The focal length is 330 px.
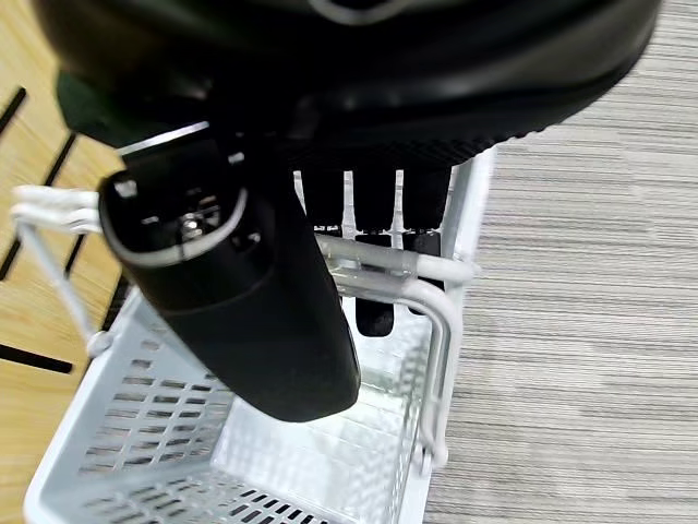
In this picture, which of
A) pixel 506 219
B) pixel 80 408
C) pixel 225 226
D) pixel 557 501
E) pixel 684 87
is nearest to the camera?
pixel 225 226

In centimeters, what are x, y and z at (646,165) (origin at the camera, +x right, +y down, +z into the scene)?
(73.1, -26.2, 79.9)

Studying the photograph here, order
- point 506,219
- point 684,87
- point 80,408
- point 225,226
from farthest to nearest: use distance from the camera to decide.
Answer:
1. point 684,87
2. point 506,219
3. point 80,408
4. point 225,226

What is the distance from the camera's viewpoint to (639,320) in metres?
0.628

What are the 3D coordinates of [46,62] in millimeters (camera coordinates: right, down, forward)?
(-444, -309, 475)

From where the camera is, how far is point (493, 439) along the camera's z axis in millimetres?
550

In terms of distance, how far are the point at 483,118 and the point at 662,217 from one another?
37.87 inches

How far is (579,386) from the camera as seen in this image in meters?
0.582

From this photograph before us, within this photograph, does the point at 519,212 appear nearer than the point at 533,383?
No

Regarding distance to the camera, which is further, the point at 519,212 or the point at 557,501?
the point at 519,212

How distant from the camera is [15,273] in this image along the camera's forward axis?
1.438 ft

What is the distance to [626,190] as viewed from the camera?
769 mm

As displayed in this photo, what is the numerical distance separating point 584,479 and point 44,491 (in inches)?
26.79

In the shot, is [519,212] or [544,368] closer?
[544,368]

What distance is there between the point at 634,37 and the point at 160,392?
35.6 cm

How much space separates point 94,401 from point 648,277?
91.0cm

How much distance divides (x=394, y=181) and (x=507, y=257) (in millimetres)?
671

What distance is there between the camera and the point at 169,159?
0.053 metres

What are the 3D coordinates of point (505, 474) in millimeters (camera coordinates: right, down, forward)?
(253, 324, 527)

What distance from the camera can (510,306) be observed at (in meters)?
0.655

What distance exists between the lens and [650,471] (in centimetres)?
51.6

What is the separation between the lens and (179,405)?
0.312 metres

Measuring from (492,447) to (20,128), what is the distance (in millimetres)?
846
